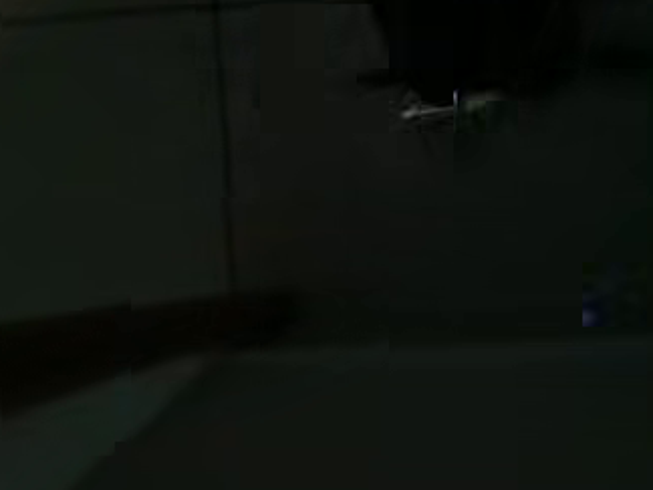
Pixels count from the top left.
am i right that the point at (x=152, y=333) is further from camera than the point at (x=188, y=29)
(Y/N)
N

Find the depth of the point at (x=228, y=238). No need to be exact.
I'd say 73 cm.

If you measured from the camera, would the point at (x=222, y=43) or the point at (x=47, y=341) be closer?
The point at (x=47, y=341).

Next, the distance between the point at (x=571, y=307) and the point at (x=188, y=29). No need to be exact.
Somewhere around 41 cm.

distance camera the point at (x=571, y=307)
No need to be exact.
It's 68 cm away.

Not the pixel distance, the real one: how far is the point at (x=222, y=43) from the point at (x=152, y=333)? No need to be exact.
About 29 cm, straight-line.

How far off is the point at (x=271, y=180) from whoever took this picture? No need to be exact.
The point at (x=271, y=180) sits about 71 cm away.

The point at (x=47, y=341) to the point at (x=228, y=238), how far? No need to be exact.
They're about 30 cm apart.

